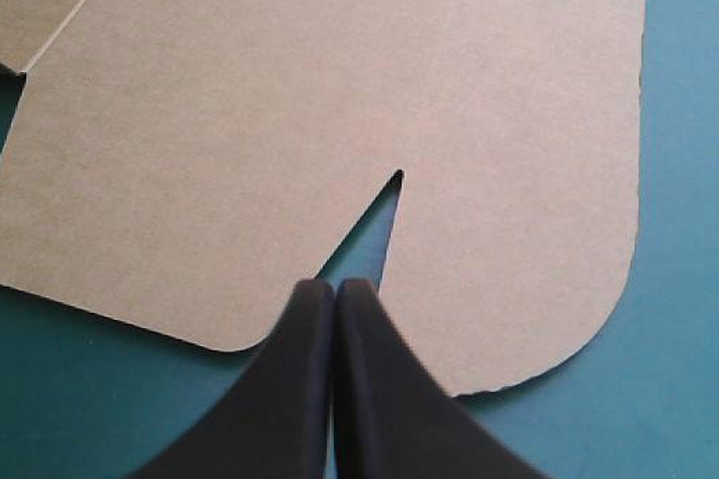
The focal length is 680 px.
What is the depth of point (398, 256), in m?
0.276
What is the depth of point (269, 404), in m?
0.079
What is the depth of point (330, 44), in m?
0.350
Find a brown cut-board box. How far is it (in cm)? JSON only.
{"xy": [251, 31], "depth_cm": 35.3}
